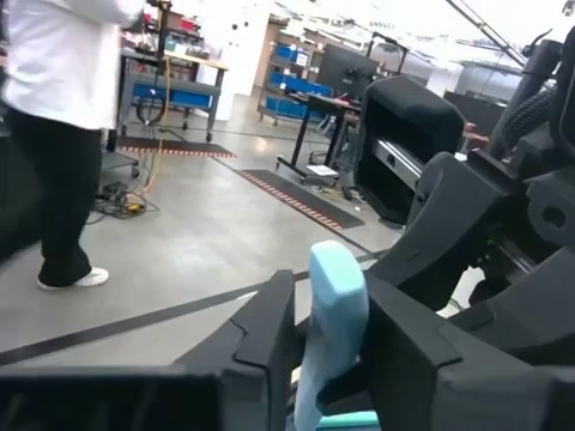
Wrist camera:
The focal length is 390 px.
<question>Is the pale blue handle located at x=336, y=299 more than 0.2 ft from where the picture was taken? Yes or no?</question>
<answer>yes</answer>
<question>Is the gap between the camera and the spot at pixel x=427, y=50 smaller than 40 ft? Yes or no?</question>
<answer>yes</answer>
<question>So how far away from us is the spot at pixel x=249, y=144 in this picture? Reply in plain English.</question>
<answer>It's roughly 17.7 ft from the lens.</answer>
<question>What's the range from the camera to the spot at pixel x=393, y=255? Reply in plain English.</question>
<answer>Depth: 0.4 ft.</answer>
